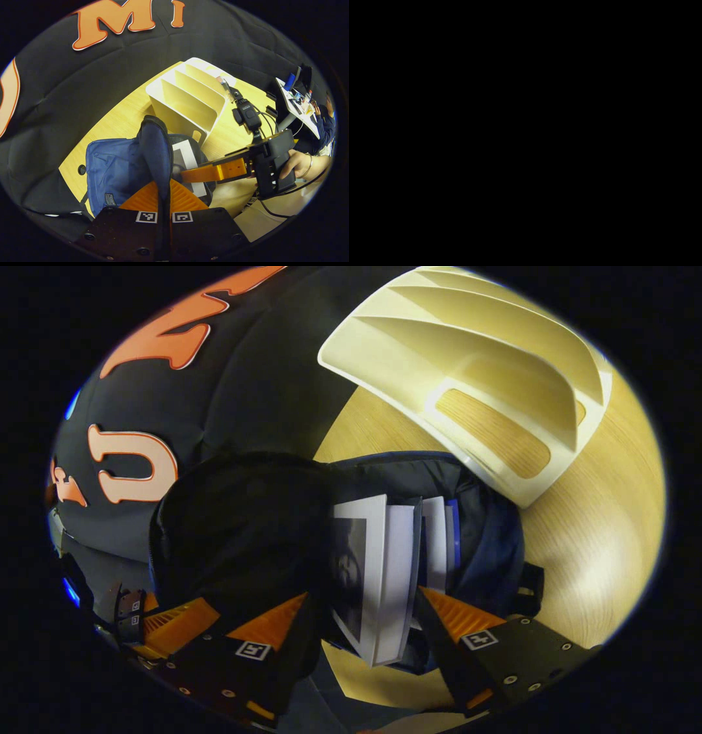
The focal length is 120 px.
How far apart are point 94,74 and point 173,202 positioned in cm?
46.1

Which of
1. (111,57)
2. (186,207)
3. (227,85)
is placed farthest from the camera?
(111,57)

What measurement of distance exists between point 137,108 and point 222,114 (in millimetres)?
365

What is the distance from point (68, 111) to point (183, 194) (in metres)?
0.457

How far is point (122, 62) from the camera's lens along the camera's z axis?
0.363 m

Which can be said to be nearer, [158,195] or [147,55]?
[158,195]

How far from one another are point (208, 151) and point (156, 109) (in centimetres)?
23.7

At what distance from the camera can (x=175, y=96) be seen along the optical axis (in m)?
0.369

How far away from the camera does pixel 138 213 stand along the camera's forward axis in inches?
2.54

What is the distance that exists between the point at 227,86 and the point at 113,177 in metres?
0.406

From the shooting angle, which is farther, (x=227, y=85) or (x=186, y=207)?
(x=227, y=85)

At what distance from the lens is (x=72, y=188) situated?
291mm

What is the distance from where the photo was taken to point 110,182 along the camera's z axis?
277mm

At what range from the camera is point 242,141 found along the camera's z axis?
394 millimetres

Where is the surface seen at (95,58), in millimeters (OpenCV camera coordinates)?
(-257, -289, 252)

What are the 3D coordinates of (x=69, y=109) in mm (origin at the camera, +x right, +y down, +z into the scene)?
(-370, -95, 284)

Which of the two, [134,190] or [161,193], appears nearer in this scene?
[161,193]

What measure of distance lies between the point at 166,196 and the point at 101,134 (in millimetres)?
443

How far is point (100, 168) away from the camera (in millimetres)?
295

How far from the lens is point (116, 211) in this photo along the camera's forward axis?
6.1cm

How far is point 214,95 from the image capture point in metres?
0.349

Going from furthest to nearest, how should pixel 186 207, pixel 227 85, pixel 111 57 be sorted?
pixel 111 57
pixel 227 85
pixel 186 207

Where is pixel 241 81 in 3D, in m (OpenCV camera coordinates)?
(0.413, -0.332, 0.557)
